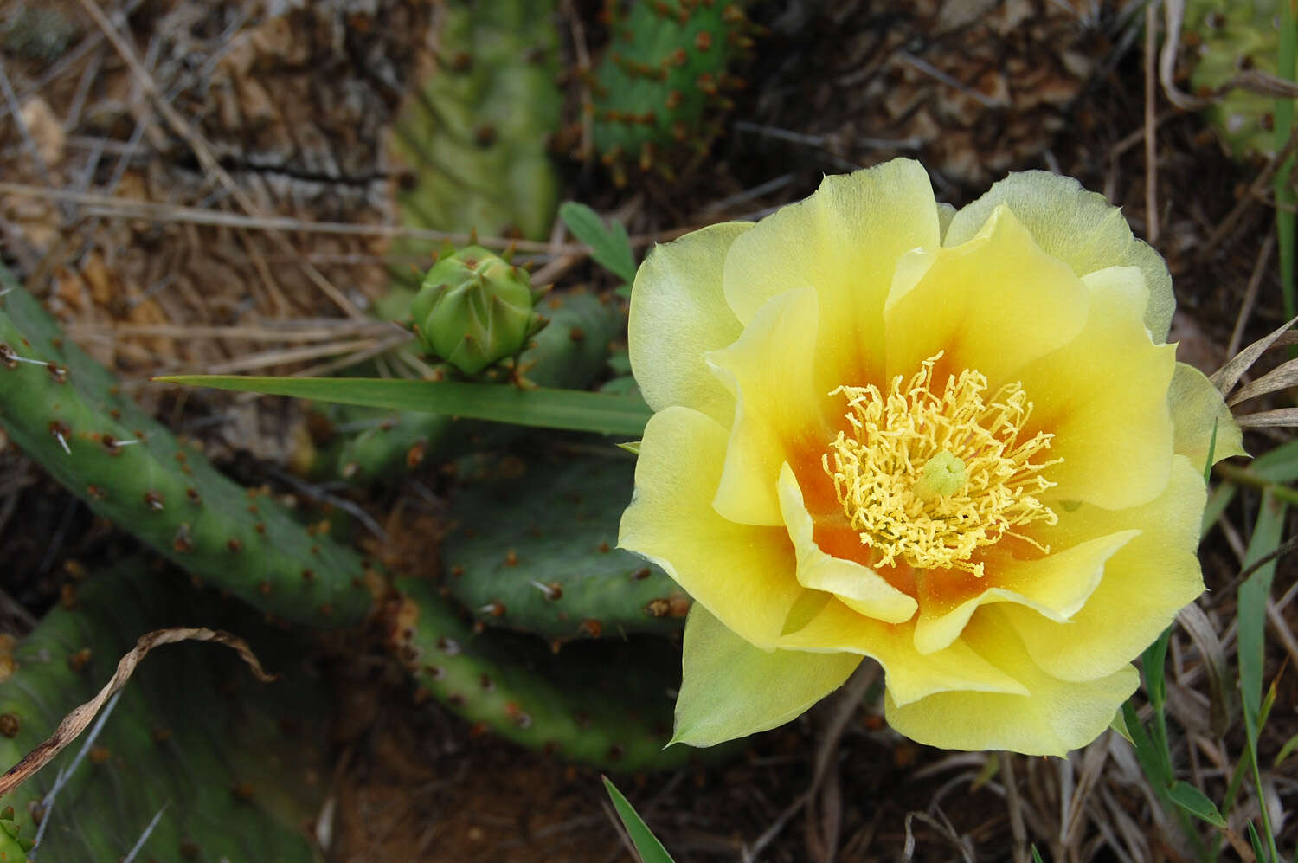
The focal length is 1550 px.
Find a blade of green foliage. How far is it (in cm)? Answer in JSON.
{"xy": [451, 399], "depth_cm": 24.5}
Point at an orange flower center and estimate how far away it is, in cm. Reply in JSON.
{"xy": [937, 467], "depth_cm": 22.8}
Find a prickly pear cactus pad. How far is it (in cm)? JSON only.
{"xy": [542, 685], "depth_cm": 27.6}
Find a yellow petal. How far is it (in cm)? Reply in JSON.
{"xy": [1014, 712], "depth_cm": 20.6}
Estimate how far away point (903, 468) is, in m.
0.236
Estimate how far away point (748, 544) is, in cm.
21.6
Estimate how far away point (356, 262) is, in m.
0.324
